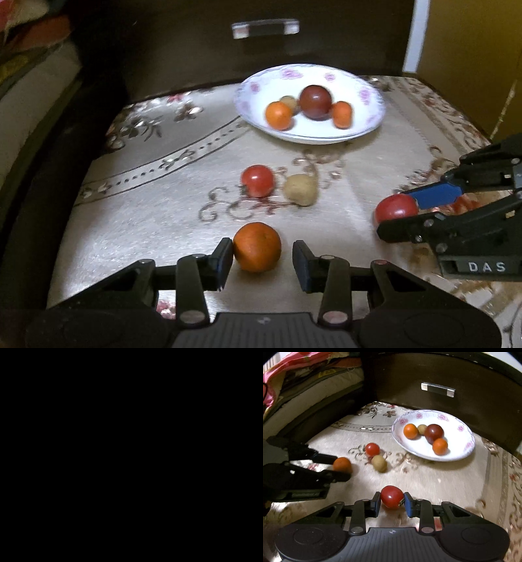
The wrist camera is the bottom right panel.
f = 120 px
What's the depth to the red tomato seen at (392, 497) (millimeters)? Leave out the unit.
129
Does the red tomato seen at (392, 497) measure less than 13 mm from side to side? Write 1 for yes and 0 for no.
0
